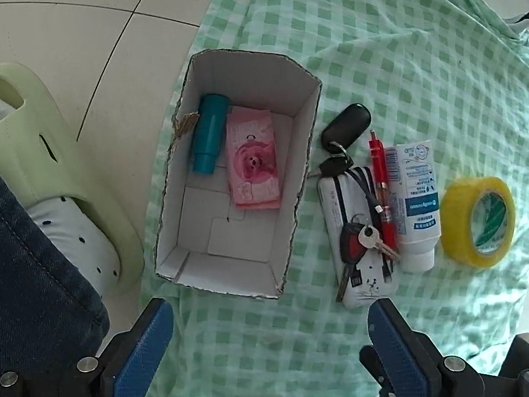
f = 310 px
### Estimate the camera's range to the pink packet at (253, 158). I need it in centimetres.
Roughly 27.6 cm.

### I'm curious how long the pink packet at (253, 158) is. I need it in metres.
Roughly 0.096 m.

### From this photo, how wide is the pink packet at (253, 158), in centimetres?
Roughly 4.6 cm.

